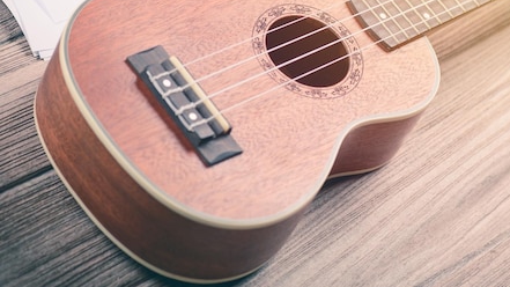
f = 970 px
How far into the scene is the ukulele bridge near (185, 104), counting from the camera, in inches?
Approx. 22.6 inches.

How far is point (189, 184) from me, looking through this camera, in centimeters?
Approx. 55.5 centimeters.

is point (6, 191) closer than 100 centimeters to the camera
Yes.

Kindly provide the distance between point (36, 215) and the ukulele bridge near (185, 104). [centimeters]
Approx. 12.4 centimeters.

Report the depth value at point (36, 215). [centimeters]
Approx. 60.3 centimeters.

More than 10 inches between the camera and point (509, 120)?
Yes.

